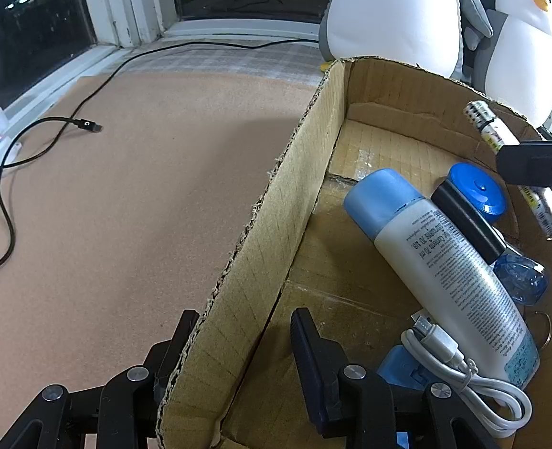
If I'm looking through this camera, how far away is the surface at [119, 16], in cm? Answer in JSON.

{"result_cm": 35.9}

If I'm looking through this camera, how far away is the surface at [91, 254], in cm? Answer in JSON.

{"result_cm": 15.6}

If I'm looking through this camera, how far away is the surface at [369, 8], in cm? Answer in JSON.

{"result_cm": 23.7}

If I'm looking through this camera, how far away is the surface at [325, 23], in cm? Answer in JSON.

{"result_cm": 28.7}

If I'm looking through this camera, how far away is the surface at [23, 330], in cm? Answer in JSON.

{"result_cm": 12.0}

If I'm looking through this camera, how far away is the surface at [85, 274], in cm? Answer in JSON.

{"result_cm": 14.7}

